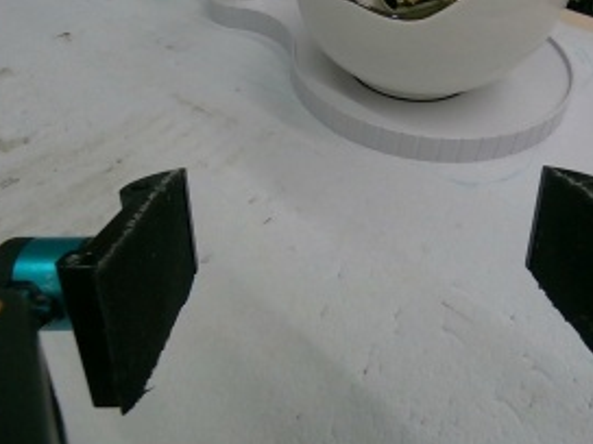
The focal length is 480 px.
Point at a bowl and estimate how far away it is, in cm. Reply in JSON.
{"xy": [428, 51], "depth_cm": 20.1}
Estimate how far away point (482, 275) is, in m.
0.19
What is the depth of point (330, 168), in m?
0.23
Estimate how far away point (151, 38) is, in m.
0.32
